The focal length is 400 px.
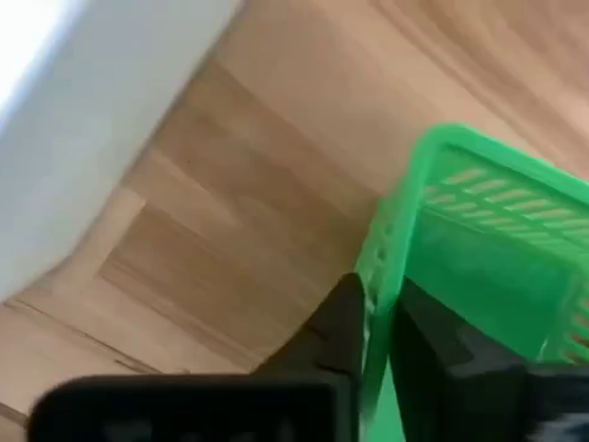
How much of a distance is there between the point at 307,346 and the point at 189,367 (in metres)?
0.114

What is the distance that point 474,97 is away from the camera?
15.3cm

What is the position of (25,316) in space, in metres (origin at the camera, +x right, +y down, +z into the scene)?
(-0.099, 0.035, 0.156)

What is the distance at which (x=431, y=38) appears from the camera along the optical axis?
0.487 ft

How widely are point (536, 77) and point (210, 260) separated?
151 millimetres

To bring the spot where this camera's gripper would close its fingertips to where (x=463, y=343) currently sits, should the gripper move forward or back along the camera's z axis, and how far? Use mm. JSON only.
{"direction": "back", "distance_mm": 44}

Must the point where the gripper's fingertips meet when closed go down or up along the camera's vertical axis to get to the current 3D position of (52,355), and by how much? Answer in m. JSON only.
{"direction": "down", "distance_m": 0.032}

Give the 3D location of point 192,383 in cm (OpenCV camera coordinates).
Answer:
(-0.9, 1.4, 3.5)

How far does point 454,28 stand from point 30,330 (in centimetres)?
19.8

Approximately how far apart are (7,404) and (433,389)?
0.555ft

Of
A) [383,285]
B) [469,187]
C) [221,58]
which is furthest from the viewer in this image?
[221,58]

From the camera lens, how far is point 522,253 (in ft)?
0.502

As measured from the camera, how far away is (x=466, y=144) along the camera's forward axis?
8.6cm

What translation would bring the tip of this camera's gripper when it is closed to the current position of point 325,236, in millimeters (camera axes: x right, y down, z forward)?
(-9, -13, 51)

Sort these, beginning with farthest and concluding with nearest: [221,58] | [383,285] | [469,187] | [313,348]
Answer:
[221,58], [469,187], [383,285], [313,348]

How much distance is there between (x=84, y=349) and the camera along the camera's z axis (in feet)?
0.524

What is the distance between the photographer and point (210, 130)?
150mm

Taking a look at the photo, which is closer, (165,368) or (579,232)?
(579,232)

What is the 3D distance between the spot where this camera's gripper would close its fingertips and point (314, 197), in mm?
58

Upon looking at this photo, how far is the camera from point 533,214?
116mm

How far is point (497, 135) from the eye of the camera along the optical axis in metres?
0.156

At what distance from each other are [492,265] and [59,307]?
0.168 m

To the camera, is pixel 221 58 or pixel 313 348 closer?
pixel 313 348

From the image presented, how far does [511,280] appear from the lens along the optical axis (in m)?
0.155

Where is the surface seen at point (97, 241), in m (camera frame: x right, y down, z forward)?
(-0.072, 0.007, 0.153)

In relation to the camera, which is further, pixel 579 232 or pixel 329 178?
pixel 329 178

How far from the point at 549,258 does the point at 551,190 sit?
0.078m
